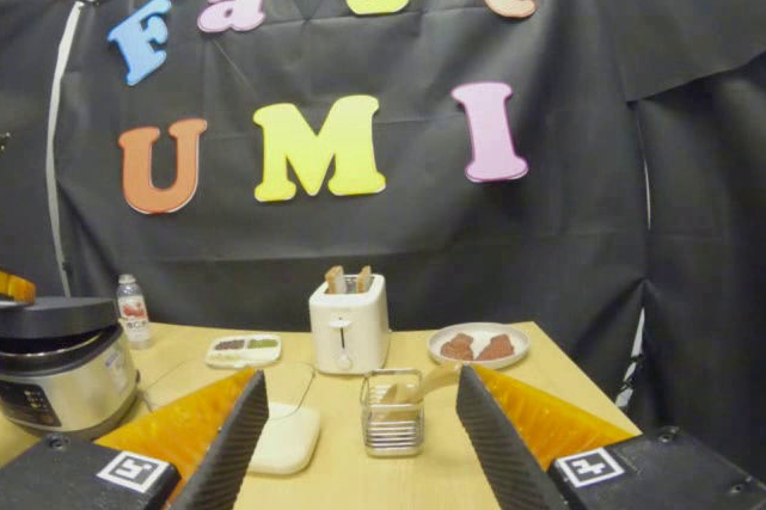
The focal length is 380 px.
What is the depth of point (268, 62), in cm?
101.1
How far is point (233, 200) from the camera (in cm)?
101.5
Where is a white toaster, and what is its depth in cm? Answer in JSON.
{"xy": [351, 327], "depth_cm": 62.0}
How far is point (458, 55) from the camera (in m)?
0.95
